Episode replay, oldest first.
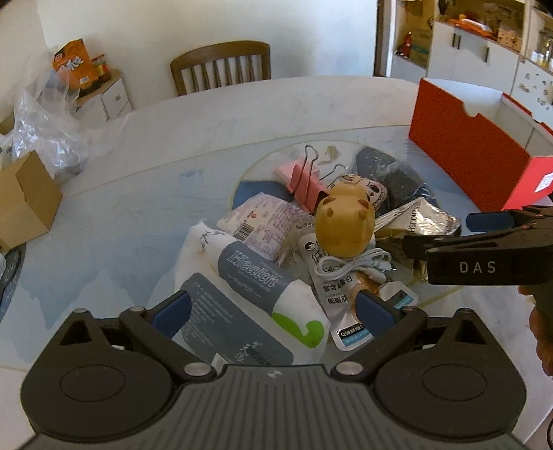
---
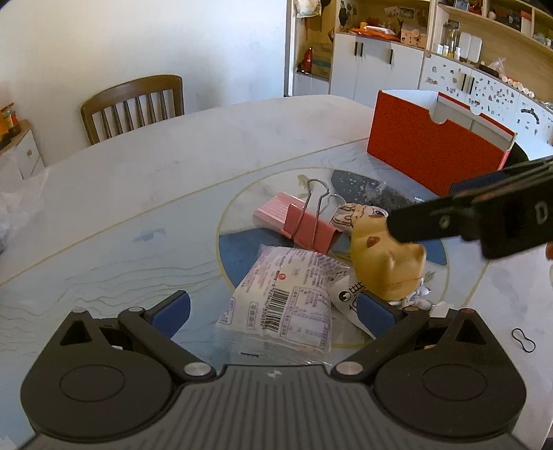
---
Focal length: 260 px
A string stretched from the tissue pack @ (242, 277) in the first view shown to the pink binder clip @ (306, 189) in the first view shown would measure 148 mm.
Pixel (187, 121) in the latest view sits 482 mm from the camera.
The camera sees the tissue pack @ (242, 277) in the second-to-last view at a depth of 147 mm.
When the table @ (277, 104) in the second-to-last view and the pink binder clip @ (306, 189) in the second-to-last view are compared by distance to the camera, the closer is the pink binder clip.
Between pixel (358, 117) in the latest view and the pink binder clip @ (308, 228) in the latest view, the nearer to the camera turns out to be the pink binder clip @ (308, 228) in the latest view.
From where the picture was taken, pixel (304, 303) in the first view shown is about 131 mm away.
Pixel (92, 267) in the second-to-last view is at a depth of 245 mm.
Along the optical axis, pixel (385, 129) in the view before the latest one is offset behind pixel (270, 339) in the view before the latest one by 248 mm.
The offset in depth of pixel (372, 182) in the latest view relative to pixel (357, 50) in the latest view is -1575 mm.
